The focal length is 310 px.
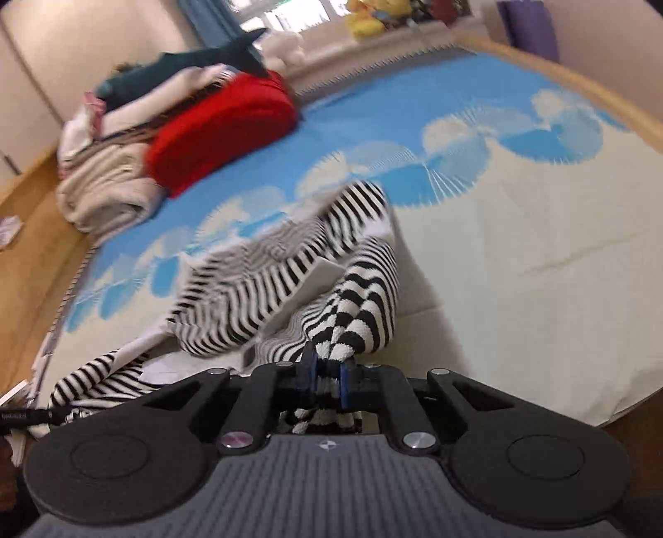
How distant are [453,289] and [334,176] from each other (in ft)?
1.362

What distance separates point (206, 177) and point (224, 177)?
135 mm

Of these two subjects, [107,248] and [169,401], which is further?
[107,248]

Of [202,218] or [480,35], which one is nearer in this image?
[202,218]

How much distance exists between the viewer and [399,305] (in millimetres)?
390

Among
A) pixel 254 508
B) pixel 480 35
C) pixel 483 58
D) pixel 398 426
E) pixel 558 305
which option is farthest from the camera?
pixel 480 35

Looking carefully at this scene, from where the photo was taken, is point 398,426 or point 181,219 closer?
point 398,426

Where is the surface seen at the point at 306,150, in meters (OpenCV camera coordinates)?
(-0.076, -0.373, 0.837)

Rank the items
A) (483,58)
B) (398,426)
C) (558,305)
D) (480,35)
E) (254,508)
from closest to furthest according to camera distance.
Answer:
1. (254,508)
2. (398,426)
3. (558,305)
4. (483,58)
5. (480,35)

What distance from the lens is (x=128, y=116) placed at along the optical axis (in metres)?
0.927

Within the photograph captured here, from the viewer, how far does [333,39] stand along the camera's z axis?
4.108ft

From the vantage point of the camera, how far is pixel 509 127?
0.527m

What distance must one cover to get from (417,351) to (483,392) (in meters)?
0.271

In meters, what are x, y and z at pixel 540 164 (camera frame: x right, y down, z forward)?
(0.365, -0.203, 0.427)

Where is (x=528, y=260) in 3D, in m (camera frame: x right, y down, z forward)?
(0.250, -0.025, 0.340)

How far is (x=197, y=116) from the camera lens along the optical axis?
0.895 meters

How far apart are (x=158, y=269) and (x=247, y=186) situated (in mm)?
354

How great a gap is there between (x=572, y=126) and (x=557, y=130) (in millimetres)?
49

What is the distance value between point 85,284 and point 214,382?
141.5 cm

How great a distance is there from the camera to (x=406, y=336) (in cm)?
35.7

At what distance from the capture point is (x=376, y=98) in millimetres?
898

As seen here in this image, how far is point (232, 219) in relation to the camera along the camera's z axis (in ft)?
2.484

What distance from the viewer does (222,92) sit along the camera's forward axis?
3.050ft
